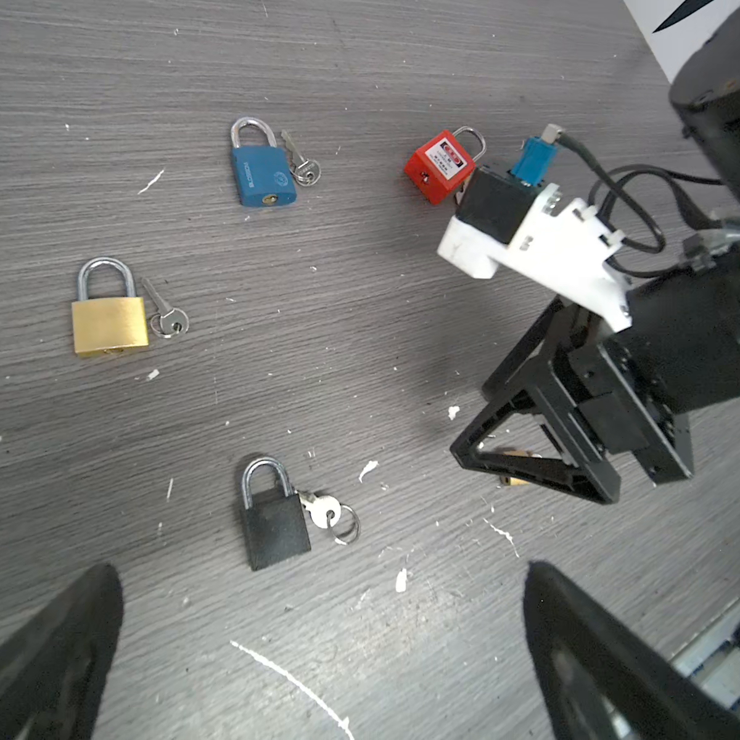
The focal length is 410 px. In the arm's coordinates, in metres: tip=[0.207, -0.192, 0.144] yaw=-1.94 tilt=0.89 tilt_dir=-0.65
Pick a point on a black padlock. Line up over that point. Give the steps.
Black padlock: at (275, 535)
Spot straight below the gripper: (229, 557)
Gap right in the image ~ 0.021 m
Gap up in the image ~ 0.010 m
Image right, in the arm's axes = (cos(yaw), sin(yaw)) = (cos(-1.94), sin(-1.94)) = (-0.361, -0.933)
Image up, in the arm's axes = (-sin(yaw), cos(yaw)) = (0.933, -0.361)
Move = gap right * image right + gap up * image up = 0.021 * (-0.361, -0.933) + 0.010 * (0.933, -0.361) = (0.002, -0.023) m
New position = tip + move = (0.207, -0.192) + (0.002, -0.023) = (0.209, -0.215) m
Distance to move = sqrt(0.002**2 + (-0.023)**2) = 0.023 m
Already lined up (within 0.02 m)? 0.023 >= 0.02, so no
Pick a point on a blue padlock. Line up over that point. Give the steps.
Blue padlock: at (259, 163)
Spot straight below the gripper: (229, 557)
Gap right in the image ~ 0.001 m
Gap up in the image ~ 0.225 m
Image right, in the arm's axes = (cos(yaw), sin(yaw)) = (cos(-1.94), sin(-1.94)) = (-0.361, -0.933)
Image up, in the arm's axes = (-sin(yaw), cos(yaw)) = (0.933, -0.361)
Move = gap right * image right + gap up * image up = 0.001 * (-0.361, -0.933) + 0.225 * (0.933, -0.361) = (0.210, -0.082) m
New position = tip + move = (0.207, -0.192) + (0.210, -0.082) = (0.417, -0.274) m
Distance to move = sqrt(0.210**2 + (-0.082)**2) = 0.225 m
Already lined up (within 0.02 m)? 0.225 >= 0.02, so no
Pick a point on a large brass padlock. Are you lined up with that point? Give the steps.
Large brass padlock: at (106, 319)
Spot straight below the gripper: (229, 557)
Gap right in the image ~ -0.074 m
Gap up in the image ~ 0.110 m
Image right, in the arm's axes = (cos(yaw), sin(yaw)) = (cos(-1.94), sin(-1.94)) = (-0.361, -0.933)
Image up, in the arm's axes = (-sin(yaw), cos(yaw)) = (0.933, -0.361)
Move = gap right * image right + gap up * image up = -0.074 * (-0.361, -0.933) + 0.110 * (0.933, -0.361) = (0.129, 0.029) m
New position = tip + move = (0.207, -0.192) + (0.129, 0.029) = (0.336, -0.163) m
Distance to move = sqrt(0.129**2 + 0.029**2) = 0.132 m
Lined up (within 0.02 m)? 0.132 >= 0.02, so no
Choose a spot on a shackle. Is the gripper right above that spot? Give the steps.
Shackle: at (94, 263)
Spot straight below the gripper: (229, 557)
Gap right in the image ~ -0.085 m
Gap up in the image ~ 0.142 m
Image right, in the arm's axes = (cos(yaw), sin(yaw)) = (cos(-1.94), sin(-1.94)) = (-0.361, -0.933)
Image up, in the arm's axes = (-sin(yaw), cos(yaw)) = (0.933, -0.361)
Move = gap right * image right + gap up * image up = -0.085 * (-0.361, -0.933) + 0.142 * (0.933, -0.361) = (0.163, 0.028) m
New position = tip + move = (0.207, -0.192) + (0.163, 0.028) = (0.370, -0.164) m
Distance to move = sqrt(0.163**2 + 0.028**2) = 0.165 m
Lined up (within 0.02 m)? 0.165 >= 0.02, so no
